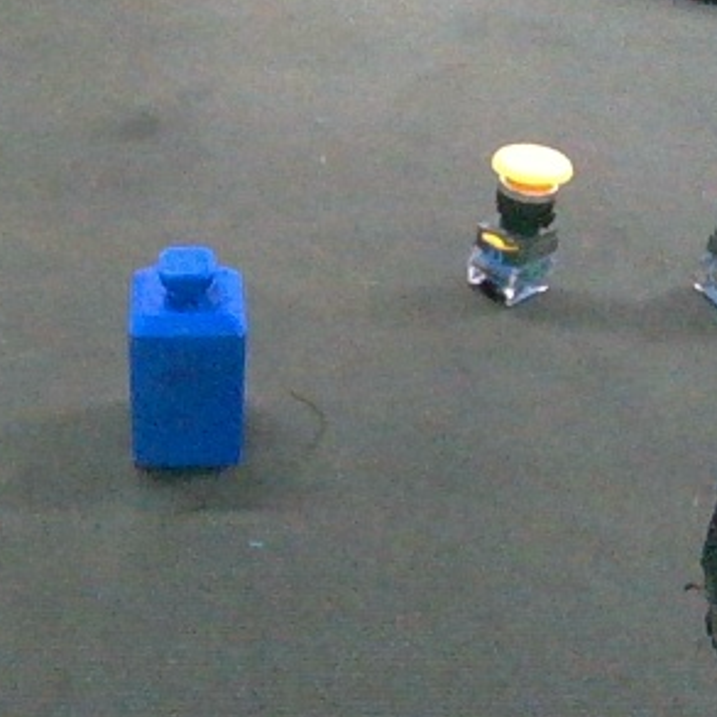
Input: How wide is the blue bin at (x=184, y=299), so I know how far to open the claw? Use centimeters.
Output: 4.4 centimeters
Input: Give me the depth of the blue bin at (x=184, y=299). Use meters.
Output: 0.393 meters
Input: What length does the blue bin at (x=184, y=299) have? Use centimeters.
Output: 9.3 centimeters
